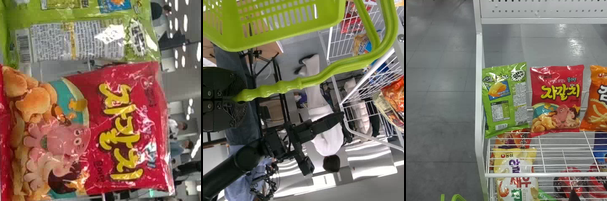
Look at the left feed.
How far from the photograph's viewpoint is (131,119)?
0.42 metres

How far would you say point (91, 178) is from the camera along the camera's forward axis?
396mm

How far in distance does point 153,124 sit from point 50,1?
208mm

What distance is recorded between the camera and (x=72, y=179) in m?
0.39

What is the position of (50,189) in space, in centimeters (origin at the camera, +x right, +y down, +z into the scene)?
(-5.8, 10.4, 38.0)

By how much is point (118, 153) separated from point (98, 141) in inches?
1.11

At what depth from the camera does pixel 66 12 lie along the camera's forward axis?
1.437 ft

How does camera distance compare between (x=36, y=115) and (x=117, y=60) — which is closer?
(x=36, y=115)

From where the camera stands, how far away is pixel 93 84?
0.43 m

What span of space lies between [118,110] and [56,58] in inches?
4.22

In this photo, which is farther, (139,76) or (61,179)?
(139,76)

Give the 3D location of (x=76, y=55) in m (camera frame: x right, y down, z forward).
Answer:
(-0.033, -0.061, 0.448)

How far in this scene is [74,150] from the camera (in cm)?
39.2

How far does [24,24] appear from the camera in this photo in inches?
16.80

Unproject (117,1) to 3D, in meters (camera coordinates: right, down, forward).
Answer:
(0.022, -0.136, 0.464)

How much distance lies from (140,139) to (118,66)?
10.4cm

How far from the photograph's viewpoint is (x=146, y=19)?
0.50 metres

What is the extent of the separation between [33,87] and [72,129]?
7.0 cm

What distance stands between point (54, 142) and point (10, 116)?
0.202 feet

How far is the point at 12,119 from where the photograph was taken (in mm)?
386
